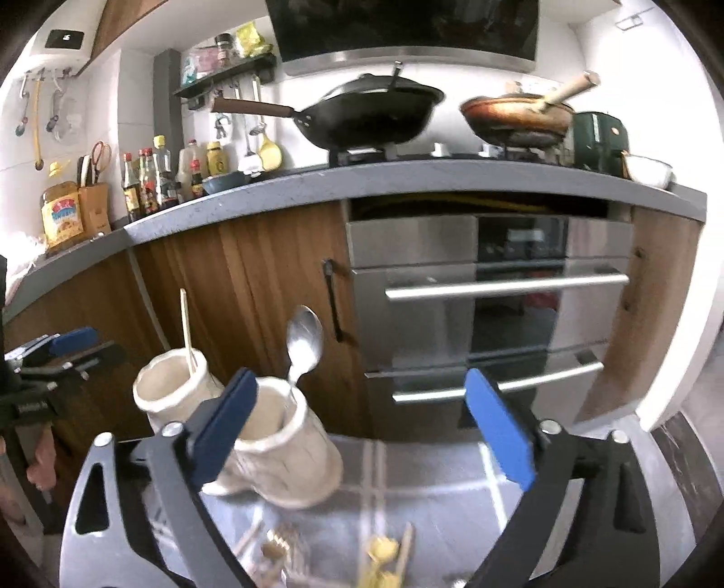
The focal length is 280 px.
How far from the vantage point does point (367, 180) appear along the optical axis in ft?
1.168

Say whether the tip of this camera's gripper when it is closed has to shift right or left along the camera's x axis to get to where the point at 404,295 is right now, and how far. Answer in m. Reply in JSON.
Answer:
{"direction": "right", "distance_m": 0.067}

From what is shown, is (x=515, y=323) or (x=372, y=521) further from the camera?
(x=515, y=323)

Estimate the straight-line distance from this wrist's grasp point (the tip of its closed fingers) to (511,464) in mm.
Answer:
81

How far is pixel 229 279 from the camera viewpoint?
0.469 metres

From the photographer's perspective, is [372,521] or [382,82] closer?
[372,521]

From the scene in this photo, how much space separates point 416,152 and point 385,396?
77.7 cm

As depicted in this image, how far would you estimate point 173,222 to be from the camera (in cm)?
39.7

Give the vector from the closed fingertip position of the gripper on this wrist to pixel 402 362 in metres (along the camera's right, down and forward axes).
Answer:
(0.083, 0.088, 0.390)

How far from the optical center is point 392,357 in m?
0.516

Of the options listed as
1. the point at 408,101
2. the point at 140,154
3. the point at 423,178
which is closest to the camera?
the point at 423,178

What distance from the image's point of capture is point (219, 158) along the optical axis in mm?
830

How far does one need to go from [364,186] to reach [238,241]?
23.4 cm

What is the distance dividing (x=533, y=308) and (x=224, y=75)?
115.9 centimetres

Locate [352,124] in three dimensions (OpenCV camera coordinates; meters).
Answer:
(-0.014, -0.365, 0.508)

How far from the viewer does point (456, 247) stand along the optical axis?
1.366 feet

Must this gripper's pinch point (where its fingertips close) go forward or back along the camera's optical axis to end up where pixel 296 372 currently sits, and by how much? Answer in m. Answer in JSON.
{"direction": "forward", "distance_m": 0.100}

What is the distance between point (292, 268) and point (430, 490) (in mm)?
380

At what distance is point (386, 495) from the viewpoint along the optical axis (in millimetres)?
232

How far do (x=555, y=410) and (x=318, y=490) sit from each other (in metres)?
0.664

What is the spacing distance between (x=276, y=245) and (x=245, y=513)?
38.8 cm

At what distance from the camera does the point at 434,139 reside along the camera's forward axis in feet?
2.705

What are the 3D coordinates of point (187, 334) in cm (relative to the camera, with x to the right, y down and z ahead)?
(-16.3, 3.6, 22.7)

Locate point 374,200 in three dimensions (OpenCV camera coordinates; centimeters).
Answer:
(2.6, -16.2, 44.8)

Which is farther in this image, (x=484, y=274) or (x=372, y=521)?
(x=484, y=274)

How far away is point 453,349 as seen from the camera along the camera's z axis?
1.636 ft

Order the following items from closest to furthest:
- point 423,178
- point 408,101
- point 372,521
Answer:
point 372,521, point 423,178, point 408,101
